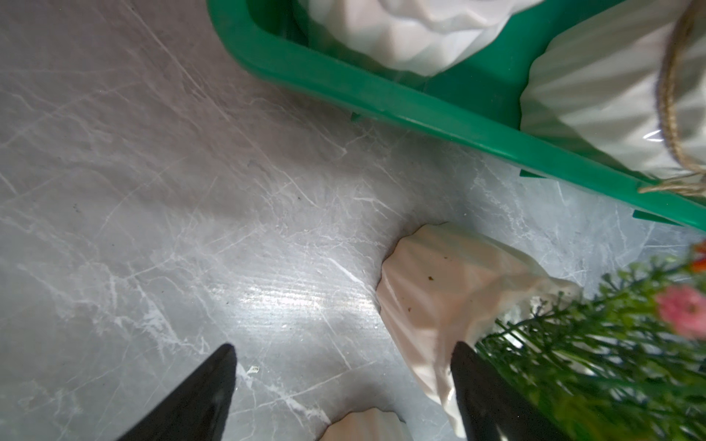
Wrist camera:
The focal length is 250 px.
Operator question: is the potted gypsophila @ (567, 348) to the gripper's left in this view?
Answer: no
